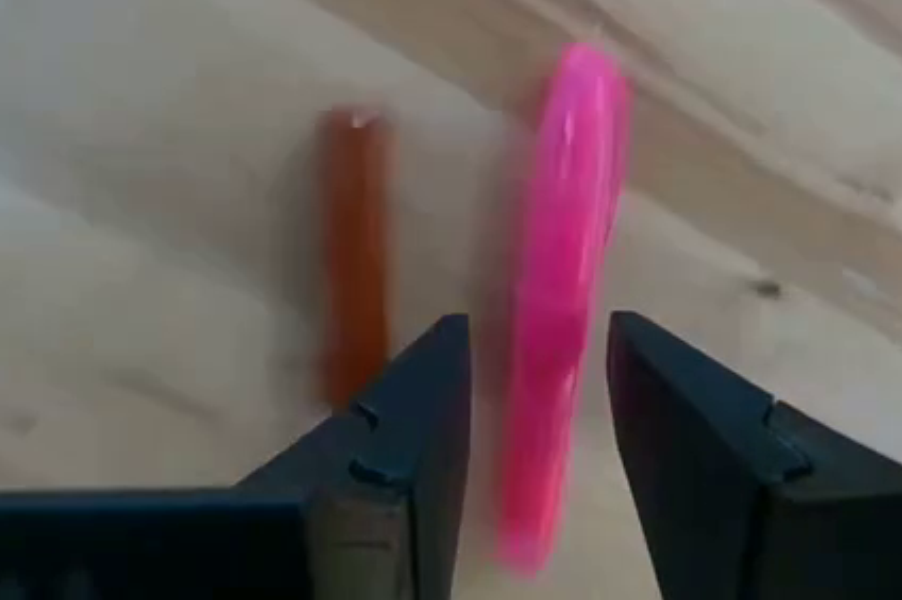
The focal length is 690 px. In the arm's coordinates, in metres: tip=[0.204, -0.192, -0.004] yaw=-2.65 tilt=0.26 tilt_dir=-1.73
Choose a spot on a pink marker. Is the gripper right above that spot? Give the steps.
Pink marker: pixel (583, 126)
Where the gripper would land: (541, 327)
Gap right in the picture ≈ 0.006 m
Gap up in the picture ≈ 0.033 m
Picture right, in the arm's axes = (cos(yaw), sin(yaw)) = (cos(-2.65), sin(-2.65)) = (-0.882, -0.472)
Picture up, in the arm's axes = (-sin(yaw), cos(yaw)) = (0.472, -0.882)
Move = gap right × picture right + gap up × picture up = 0.006 × (-0.882, -0.472) + 0.033 × (0.472, -0.882) = (0.010, -0.032) m
Target = tip + move = (0.204, -0.192) + (0.010, -0.032) = (0.214, -0.224) m
Distance to move = √(0.010² + (-0.032)²) = 0.034 m
Lined up (within 0.02 m)? 0.034 ≥ 0.02, so no
